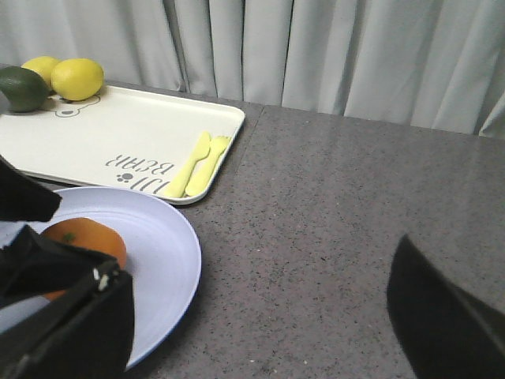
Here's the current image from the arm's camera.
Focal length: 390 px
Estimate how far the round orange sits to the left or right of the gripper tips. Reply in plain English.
143 millimeters to the left, roughly.
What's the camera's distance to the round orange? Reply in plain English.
323 millimeters.
